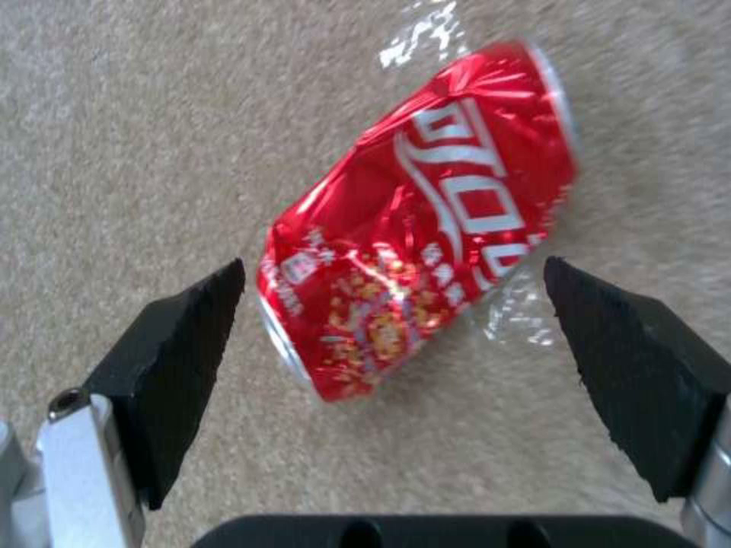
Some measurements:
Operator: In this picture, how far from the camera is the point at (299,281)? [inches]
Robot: I'd say 6.1 in.
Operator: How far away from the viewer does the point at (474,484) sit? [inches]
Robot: Its depth is about 7.1 in.
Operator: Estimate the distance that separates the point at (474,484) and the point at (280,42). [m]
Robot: Close to 0.214 m.
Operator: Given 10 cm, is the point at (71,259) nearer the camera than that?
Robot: no
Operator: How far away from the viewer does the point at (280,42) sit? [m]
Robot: The depth is 0.223 m.
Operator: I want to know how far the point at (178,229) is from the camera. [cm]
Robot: Maybe 23.1 cm.
